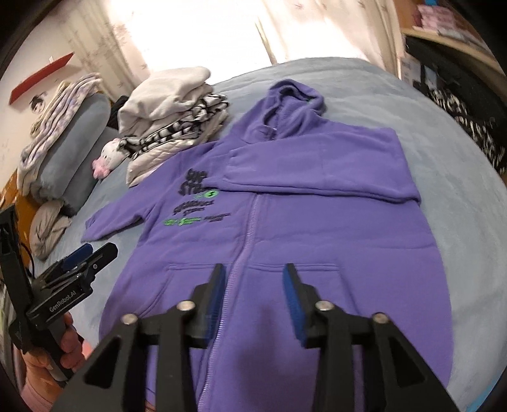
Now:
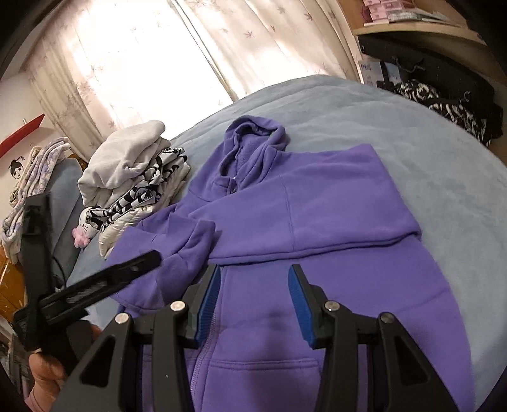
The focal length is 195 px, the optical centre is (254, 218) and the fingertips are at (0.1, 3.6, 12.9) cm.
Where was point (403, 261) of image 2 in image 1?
[404, 216]
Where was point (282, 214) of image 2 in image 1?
[315, 162]
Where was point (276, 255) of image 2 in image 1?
[310, 190]
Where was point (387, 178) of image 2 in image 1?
[402, 157]
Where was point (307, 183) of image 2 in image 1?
[339, 145]
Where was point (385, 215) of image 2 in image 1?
[396, 181]
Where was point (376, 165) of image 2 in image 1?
[396, 146]
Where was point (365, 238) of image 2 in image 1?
[379, 192]
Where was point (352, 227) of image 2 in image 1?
[370, 183]
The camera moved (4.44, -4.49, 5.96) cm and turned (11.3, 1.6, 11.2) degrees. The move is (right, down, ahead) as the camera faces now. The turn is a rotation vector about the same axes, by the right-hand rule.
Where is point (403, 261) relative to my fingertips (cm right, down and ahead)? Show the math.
Match in image 1: (404, 216)
Lens distortion: too large to triangulate
Estimated depth ≈ 14.9 cm
Right of the camera ≈ 14.9 cm
Down from the camera ≈ 4.4 cm
From the fingertips = (right, down, depth) - fingertips = (14.9, 4.4, 14.9) - (0.1, 3.6, 12.9) = (14.8, 0.8, 2.0) cm
Between the fingers? no
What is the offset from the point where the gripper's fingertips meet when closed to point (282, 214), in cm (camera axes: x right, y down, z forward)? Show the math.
Match in image 1: (315, 162)
Lens distortion: too large to triangulate
Estimated depth ≈ 27.7 cm
Right of the camera = (x - centre x) * depth / focal length = (282 - 254) * 27.7 / 195 = 4.0 cm
Down from the camera = (y - centre y) * depth / focal length = (214 - 218) * 27.7 / 195 = -0.6 cm
From the fingertips = (right, down, depth) - fingertips = (4.0, -0.6, 27.7) - (0.1, 3.6, 12.9) = (3.9, -4.2, 14.8) cm
Between the fingers? no
